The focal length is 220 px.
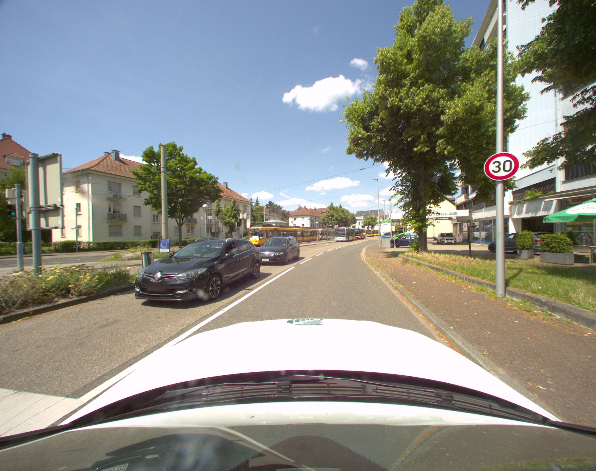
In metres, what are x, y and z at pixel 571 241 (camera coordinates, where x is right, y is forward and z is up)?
(14.29, 11.84, -0.40)

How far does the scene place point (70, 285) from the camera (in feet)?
16.9

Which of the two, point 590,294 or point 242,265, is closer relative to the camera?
point 590,294

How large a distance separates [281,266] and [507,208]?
73.4 feet

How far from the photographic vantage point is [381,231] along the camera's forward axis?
2476cm

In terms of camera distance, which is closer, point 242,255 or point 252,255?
point 242,255

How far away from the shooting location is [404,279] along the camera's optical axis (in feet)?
23.2

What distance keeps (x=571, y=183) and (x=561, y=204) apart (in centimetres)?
136

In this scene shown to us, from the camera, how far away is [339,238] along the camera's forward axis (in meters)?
47.1

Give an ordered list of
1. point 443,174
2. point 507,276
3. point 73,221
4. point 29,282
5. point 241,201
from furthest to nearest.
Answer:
point 241,201
point 73,221
point 443,174
point 507,276
point 29,282

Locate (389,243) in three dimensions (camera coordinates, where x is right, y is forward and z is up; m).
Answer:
(9.73, 24.75, -1.00)

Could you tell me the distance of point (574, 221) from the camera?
11568mm

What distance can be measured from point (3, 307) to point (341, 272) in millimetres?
8807

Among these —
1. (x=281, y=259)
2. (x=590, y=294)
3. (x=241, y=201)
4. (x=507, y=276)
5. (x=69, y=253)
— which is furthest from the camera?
(x=241, y=201)

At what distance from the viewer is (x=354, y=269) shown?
995cm

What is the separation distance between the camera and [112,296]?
226 inches

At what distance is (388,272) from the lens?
8.62 metres

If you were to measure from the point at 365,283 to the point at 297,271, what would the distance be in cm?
324

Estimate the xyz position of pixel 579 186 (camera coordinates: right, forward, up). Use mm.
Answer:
(16730, 13443, 2860)

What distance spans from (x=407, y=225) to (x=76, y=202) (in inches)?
1550

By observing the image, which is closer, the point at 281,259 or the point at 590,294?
the point at 590,294

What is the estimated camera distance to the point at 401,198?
1310 cm

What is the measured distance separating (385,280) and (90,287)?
836 cm
